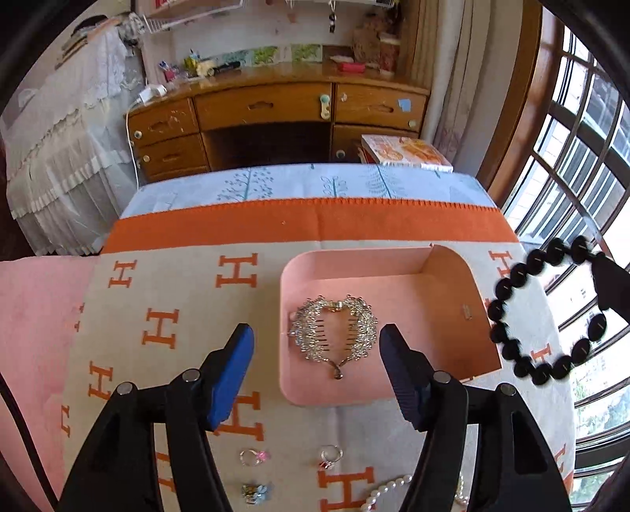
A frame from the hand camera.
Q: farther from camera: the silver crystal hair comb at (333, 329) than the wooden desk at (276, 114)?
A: No
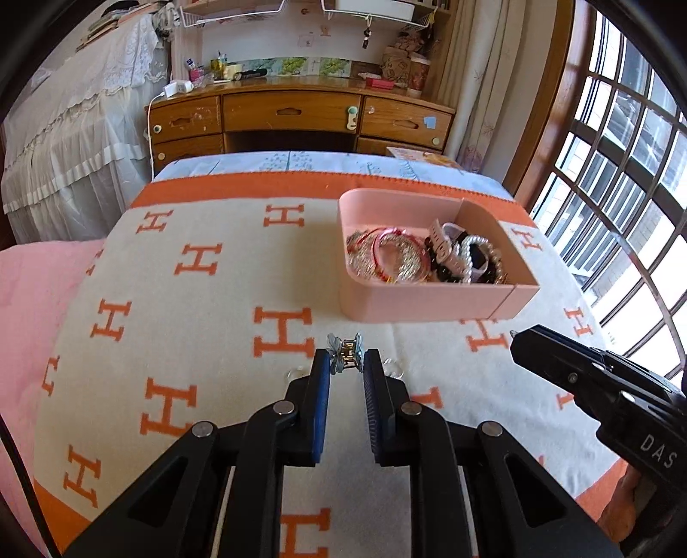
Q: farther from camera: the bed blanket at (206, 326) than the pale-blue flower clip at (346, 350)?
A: Yes
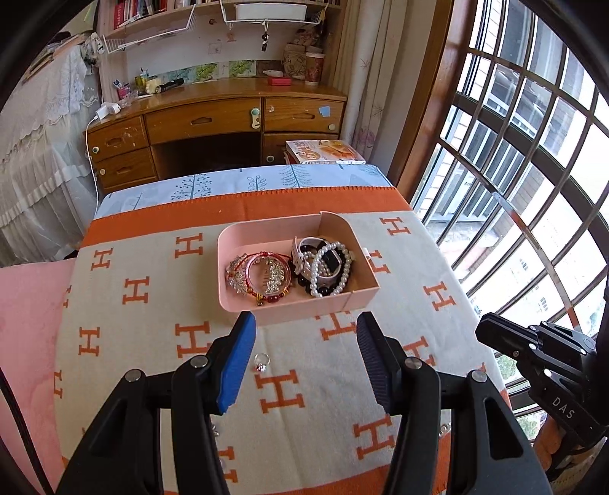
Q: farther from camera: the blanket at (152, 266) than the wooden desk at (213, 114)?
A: No
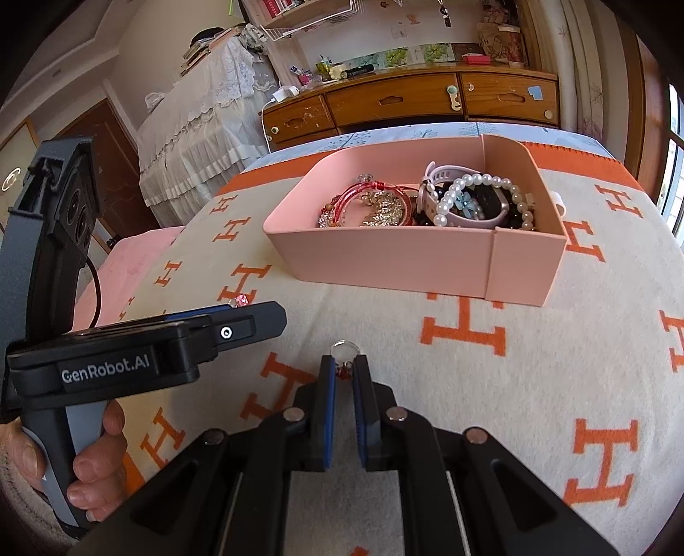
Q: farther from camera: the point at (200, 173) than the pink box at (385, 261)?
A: Yes
